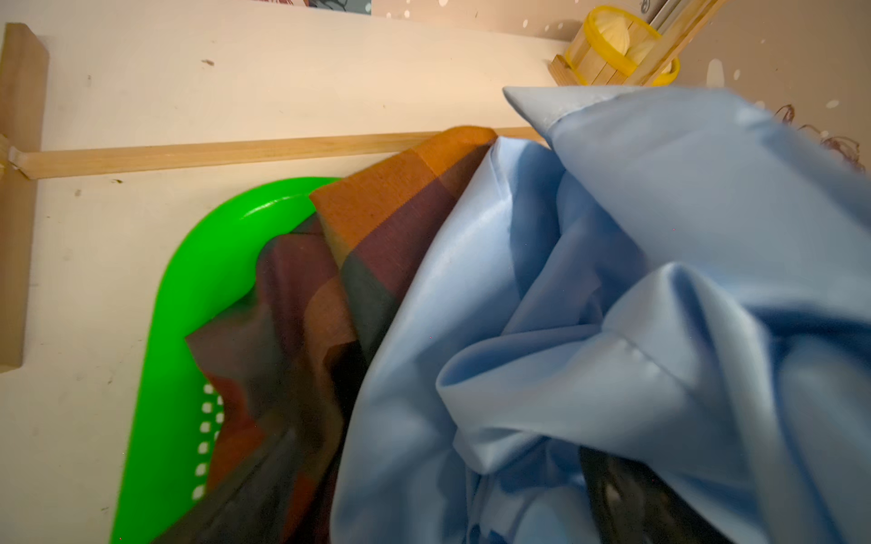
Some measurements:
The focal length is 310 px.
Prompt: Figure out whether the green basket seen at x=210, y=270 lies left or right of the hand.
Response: left

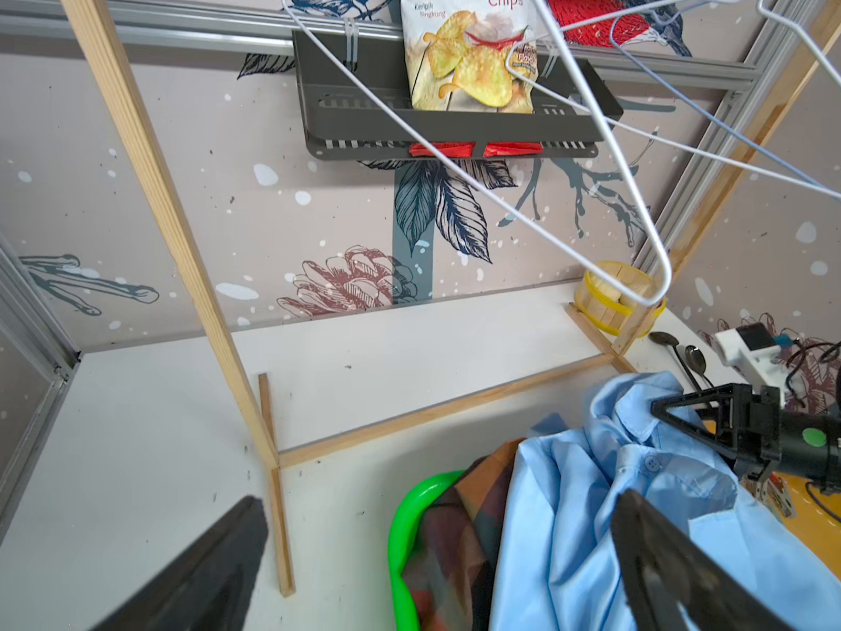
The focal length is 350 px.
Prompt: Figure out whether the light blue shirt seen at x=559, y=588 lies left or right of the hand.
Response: right

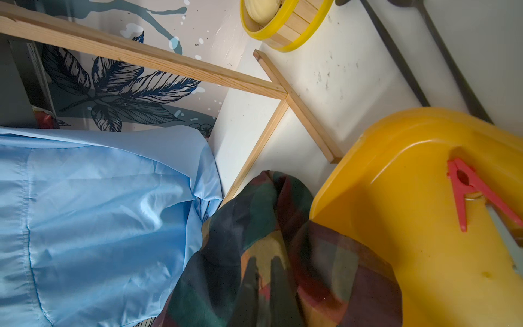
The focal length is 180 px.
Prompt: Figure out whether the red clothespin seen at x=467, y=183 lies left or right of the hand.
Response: right

